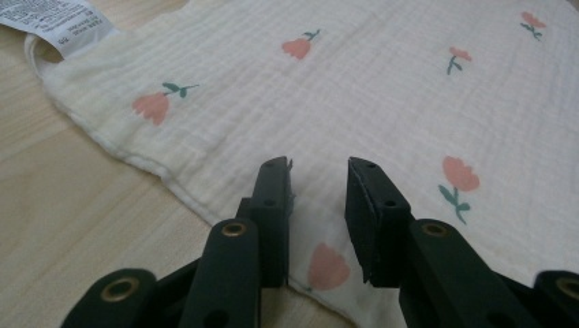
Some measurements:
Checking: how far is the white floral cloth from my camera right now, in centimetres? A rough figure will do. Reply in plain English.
It's 16 centimeters away.

